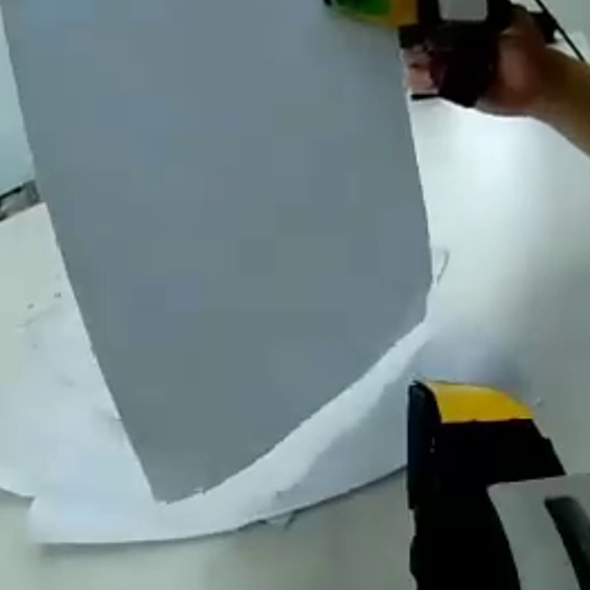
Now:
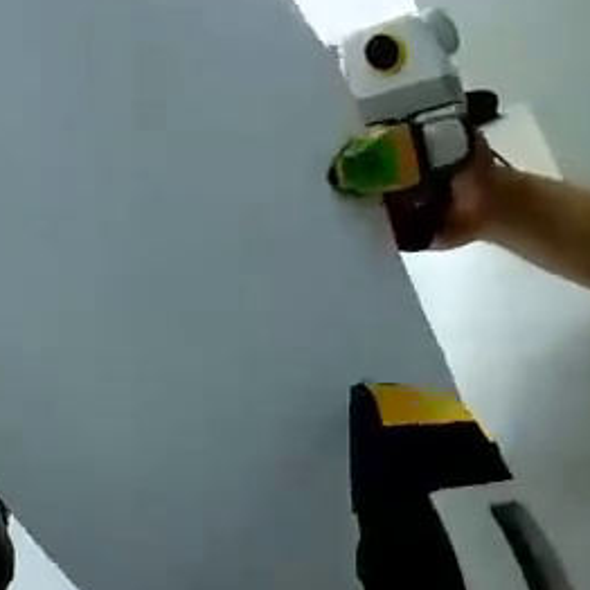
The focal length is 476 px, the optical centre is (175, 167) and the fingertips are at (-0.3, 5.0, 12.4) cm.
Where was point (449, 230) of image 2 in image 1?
[494, 97]
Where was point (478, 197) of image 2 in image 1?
[527, 73]
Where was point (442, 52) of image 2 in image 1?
out of view
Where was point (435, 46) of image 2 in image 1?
out of view
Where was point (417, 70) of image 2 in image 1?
out of view
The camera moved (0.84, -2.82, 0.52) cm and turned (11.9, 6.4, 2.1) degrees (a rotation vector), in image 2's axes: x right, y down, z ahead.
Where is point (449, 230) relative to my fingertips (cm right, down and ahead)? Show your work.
Same point in image 1: (494, 97)
Lens distortion: too large to triangulate
Depth by eye ≈ 28.9 cm
Right of the camera ≈ 19.0 cm
Down from the camera ≈ 4.4 cm
From the fingertips = (right, down, depth) − fingertips = (19.0, 4.4, 28.9) − (-0.3, 5.0, 12.4) = (19.3, -0.6, 16.5) cm
Between the fingers? no
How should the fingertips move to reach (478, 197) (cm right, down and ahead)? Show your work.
Same point in image 1: (527, 73)
Lens distortion: too large to triangulate
Depth by eye ≈ 27.6 cm
Right of the camera ≈ 20.7 cm
Down from the camera ≈ 2.0 cm
From the fingertips = (right, down, depth) − fingertips = (20.7, 2.0, 27.6) − (-0.3, 5.0, 12.4) = (21.0, -3.0, 15.2) cm
Between the fingers? no
